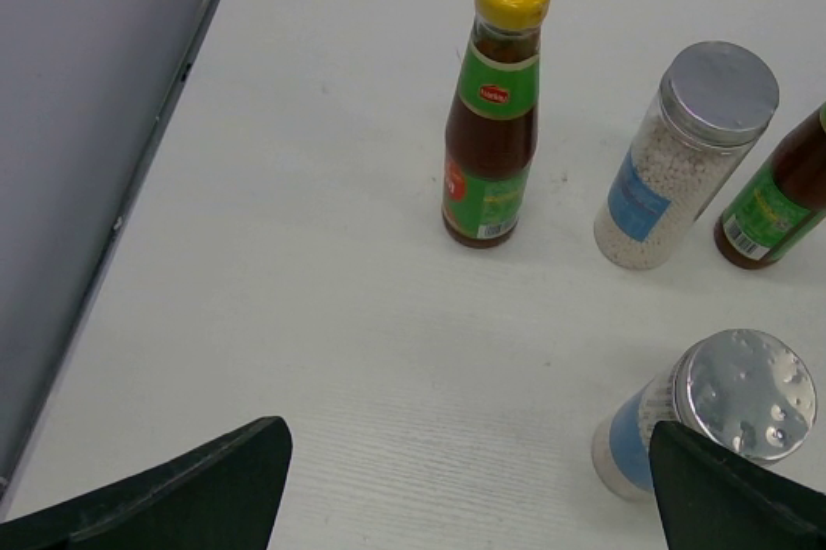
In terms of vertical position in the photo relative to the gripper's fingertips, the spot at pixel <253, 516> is further down.
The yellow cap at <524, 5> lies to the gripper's right.
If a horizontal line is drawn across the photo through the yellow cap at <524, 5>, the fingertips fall below it.
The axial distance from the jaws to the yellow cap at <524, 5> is 18.3 cm.
